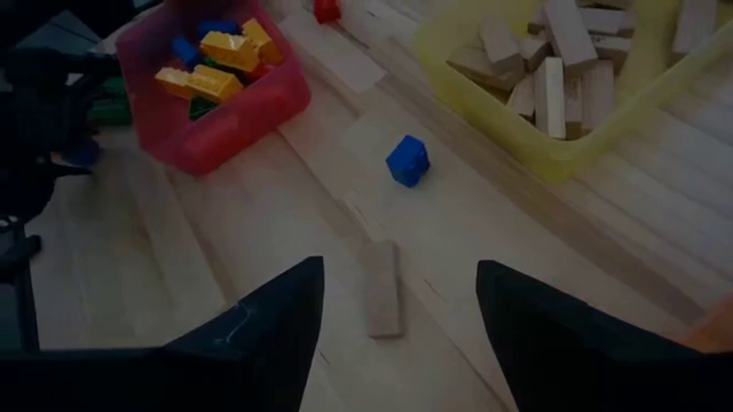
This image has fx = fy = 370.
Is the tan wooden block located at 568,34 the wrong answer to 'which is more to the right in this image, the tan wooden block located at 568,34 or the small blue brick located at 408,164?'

no

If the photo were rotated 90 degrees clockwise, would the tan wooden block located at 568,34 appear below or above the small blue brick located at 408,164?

below

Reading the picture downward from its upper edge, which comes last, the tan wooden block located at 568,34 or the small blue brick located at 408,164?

the small blue brick

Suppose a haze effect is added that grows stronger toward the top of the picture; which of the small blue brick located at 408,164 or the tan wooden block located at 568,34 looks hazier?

the tan wooden block

